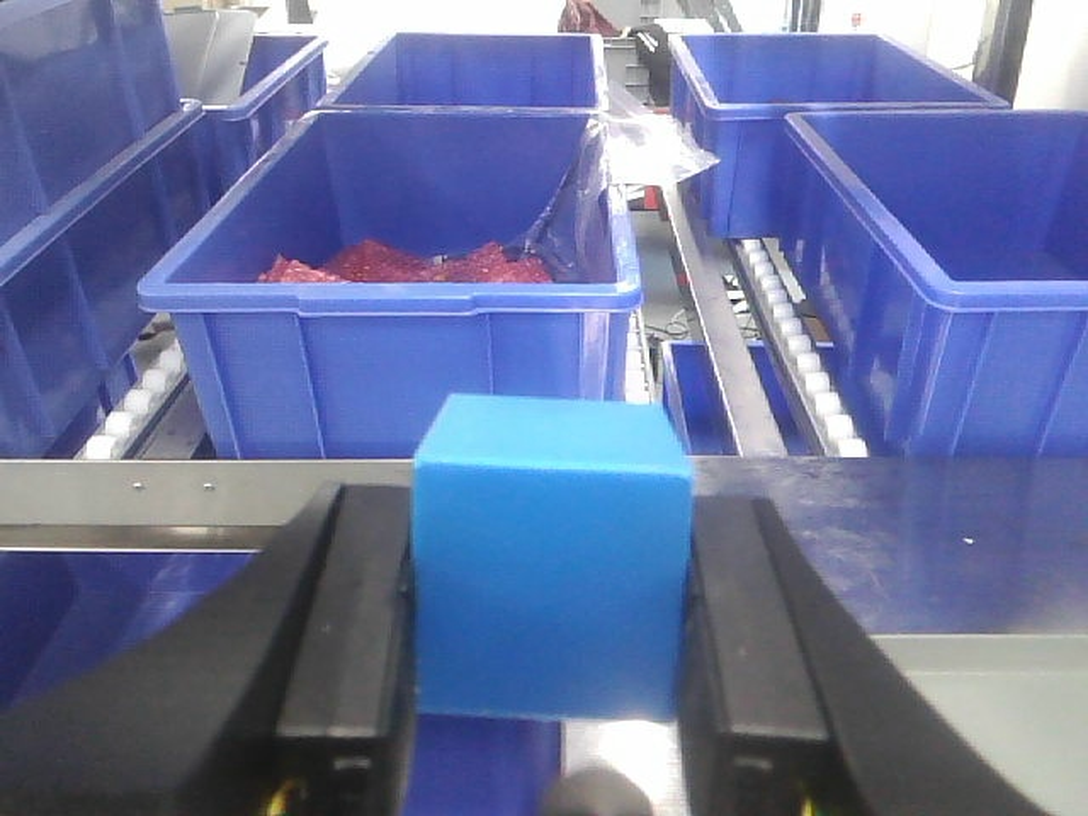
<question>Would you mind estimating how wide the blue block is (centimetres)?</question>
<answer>approximately 3.4 centimetres</answer>
